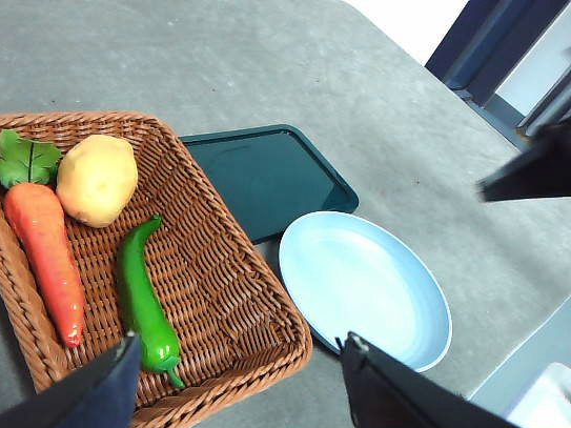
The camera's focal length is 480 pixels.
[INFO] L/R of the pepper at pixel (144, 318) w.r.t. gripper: left
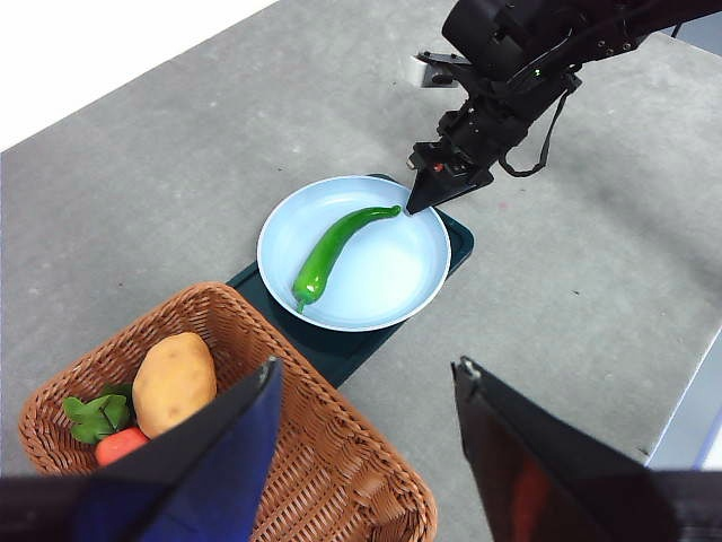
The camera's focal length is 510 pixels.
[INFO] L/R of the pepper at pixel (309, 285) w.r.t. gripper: left
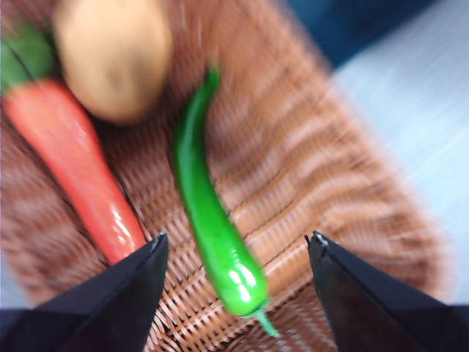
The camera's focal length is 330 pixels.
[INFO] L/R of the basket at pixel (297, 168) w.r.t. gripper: right
